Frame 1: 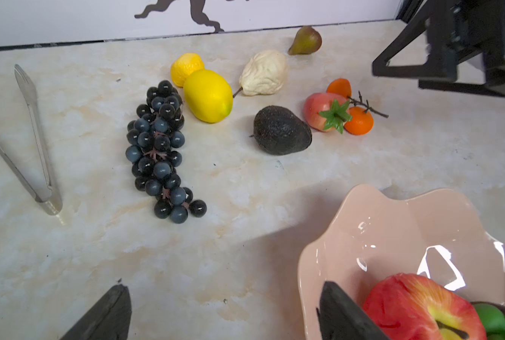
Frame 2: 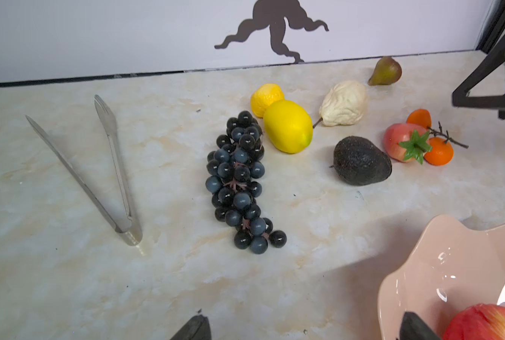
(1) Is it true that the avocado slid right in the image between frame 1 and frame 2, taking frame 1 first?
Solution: yes
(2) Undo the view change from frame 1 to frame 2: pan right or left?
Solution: right
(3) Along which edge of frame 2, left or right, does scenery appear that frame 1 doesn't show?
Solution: left
